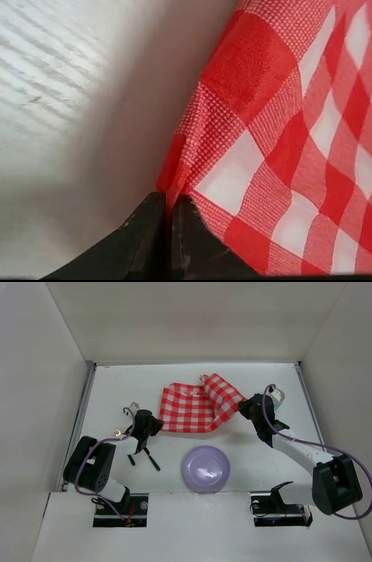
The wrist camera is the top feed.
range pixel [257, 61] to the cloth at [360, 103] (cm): 11
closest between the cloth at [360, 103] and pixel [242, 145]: pixel [242, 145]
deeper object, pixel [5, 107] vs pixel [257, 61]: pixel [257, 61]
